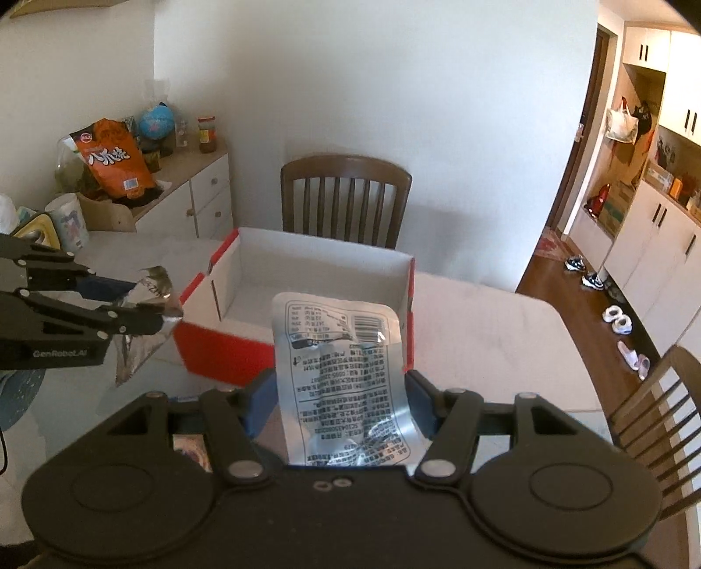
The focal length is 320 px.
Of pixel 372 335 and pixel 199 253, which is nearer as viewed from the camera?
pixel 372 335

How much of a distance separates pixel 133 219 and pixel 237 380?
0.537 metres

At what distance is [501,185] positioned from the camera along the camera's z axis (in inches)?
42.69

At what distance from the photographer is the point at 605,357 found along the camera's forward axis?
60.06 inches

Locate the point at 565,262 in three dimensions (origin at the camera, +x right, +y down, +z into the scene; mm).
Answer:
(1866, -310, 2261)

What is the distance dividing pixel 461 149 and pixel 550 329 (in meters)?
0.769

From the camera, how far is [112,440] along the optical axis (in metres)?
0.056

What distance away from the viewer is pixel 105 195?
26.33 inches

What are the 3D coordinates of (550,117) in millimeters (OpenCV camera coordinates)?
(749, -656, 865)

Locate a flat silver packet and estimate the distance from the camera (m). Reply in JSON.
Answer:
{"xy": [341, 372], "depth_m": 0.132}

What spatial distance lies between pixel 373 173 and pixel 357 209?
16.5cm

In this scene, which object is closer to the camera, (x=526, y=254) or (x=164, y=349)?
(x=164, y=349)

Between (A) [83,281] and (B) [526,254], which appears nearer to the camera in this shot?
(A) [83,281]

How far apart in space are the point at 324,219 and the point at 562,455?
1208 millimetres

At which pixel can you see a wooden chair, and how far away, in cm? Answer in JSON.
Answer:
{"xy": [346, 197], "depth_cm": 116.0}

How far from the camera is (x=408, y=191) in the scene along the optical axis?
109.1 centimetres

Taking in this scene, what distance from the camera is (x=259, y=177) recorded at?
119.0cm

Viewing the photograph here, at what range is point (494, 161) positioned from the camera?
3.374 ft

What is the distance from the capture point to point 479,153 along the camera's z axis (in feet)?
3.355
